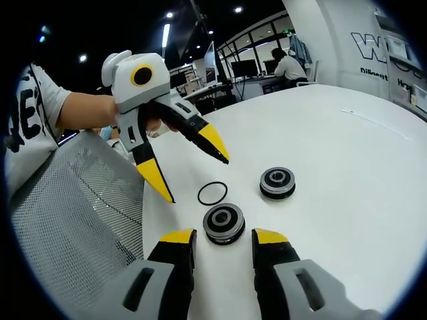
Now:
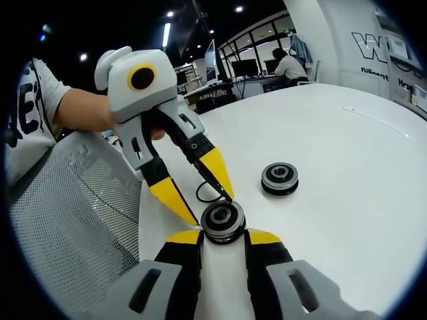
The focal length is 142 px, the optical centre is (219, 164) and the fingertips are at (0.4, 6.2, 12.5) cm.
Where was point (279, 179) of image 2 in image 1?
[277, 184]
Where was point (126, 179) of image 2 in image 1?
[128, 180]
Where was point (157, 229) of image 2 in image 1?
[162, 231]
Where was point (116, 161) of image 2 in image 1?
[116, 162]
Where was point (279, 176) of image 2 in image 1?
[277, 180]
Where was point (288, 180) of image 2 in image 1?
[285, 184]
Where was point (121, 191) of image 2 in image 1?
[123, 192]
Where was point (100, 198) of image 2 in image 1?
[102, 199]
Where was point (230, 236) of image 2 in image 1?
[230, 237]
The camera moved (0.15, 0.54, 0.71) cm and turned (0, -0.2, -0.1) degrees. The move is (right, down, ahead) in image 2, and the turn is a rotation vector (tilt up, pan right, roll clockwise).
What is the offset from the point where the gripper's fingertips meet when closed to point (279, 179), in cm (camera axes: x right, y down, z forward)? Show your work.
Same point in image 1: (277, 184)
Lens distortion: small
Without the rotation = (277, 184) rotated by (0, 0.2, 0.1) degrees = (278, 184)
Shift in y = 184 - 179 = 5 px, too small to triangulate
Estimated depth ≈ 13.8 cm
Right of the camera ≈ 6.3 cm
Down from the camera ≈ 1.6 cm
From the fingertips = (right, down, depth) - fingertips = (6.3, 1.6, 13.8) - (0.4, 6.2, 12.5) = (5.9, -4.6, 1.3) cm
Between the fingers? no
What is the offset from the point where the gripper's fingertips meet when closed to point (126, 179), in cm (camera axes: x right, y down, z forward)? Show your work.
Same point in image 1: (128, 180)
Lens distortion: too large to triangulate
Estimated depth ≈ 24.1 cm
Right of the camera ≈ -18.8 cm
Down from the camera ≈ 3.0 cm
From the fingertips = (right, down, depth) - fingertips = (-18.8, 3.0, 24.1) - (0.4, 6.2, 12.5) = (-19.2, -3.2, 11.6) cm
Between the fingers? no
